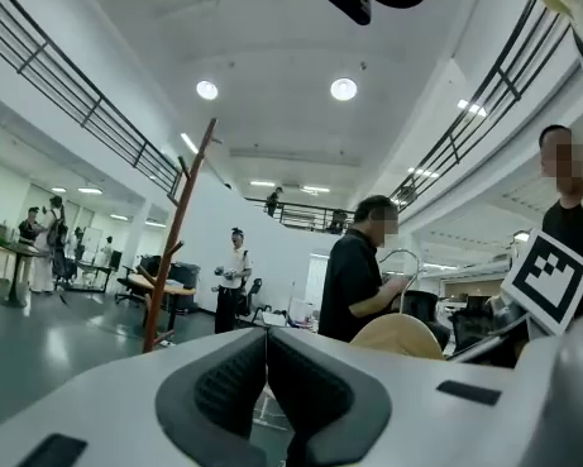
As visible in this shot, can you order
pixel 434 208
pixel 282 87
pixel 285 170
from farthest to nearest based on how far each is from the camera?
pixel 285 170 > pixel 282 87 > pixel 434 208

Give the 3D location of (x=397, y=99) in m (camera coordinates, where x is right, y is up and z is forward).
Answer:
(2.748, 3.333, 4.020)

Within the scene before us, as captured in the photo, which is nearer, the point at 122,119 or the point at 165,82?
the point at 122,119

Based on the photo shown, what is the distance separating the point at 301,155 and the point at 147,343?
24.687 feet

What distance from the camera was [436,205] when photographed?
2.781 m

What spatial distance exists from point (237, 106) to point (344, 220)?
5197 millimetres

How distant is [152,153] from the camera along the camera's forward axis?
14.077 feet

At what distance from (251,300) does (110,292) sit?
3.399m

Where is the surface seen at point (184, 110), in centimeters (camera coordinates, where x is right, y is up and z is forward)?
(-329.9, 395.9, 488.7)

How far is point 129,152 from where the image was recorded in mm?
3386

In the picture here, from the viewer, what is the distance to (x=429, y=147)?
4.618 meters

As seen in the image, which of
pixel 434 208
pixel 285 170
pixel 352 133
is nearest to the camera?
pixel 434 208

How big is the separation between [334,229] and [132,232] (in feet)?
20.577

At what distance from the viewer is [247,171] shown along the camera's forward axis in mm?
8594

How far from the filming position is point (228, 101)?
4.882m

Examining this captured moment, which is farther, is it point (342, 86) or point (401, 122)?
point (401, 122)

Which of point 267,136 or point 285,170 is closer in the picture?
point 267,136

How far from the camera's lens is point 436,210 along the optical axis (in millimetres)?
2784

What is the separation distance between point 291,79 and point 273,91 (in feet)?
2.088

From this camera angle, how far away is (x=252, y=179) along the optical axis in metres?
9.238

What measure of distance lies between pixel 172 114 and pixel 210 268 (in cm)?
475.1

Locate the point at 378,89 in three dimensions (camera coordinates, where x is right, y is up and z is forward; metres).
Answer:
(2.225, 3.504, 3.931)

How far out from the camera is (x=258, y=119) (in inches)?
219.71
